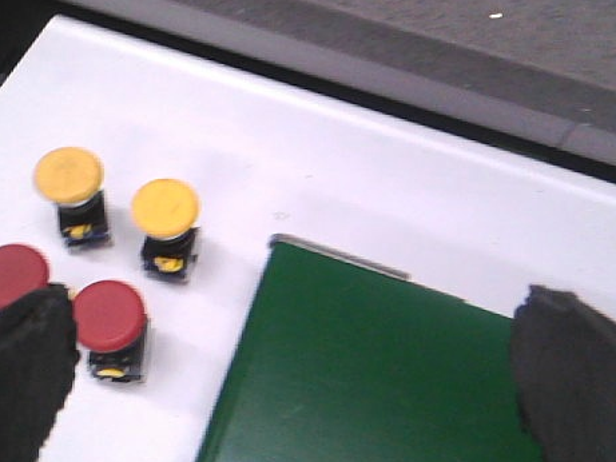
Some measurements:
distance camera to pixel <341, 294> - 0.359 m
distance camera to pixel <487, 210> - 0.474 m
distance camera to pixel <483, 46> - 0.423 m
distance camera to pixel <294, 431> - 0.325 m
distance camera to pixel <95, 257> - 0.423 m
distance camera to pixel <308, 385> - 0.335 m
